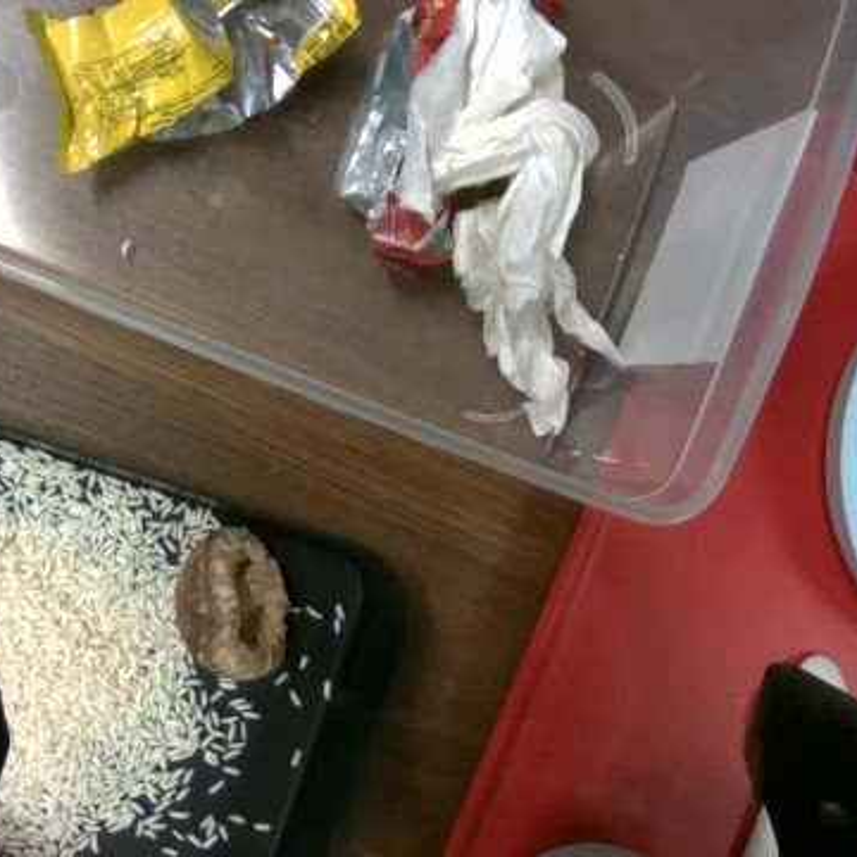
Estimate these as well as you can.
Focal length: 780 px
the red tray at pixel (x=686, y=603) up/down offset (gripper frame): Down 12 cm
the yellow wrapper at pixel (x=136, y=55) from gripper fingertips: 23 cm
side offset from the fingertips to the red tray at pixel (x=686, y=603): Right 12 cm
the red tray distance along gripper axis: 18 cm
